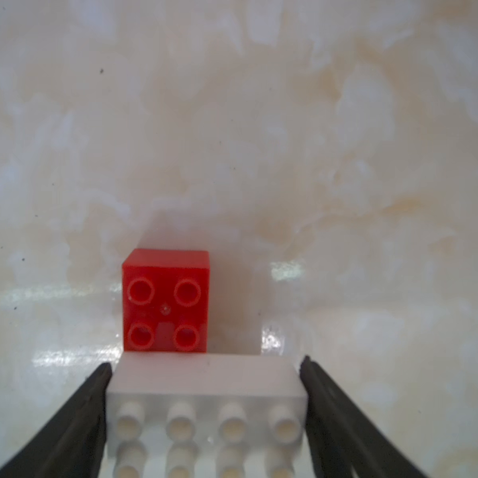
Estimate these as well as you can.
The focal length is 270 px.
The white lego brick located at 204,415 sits 3 in from the camera.
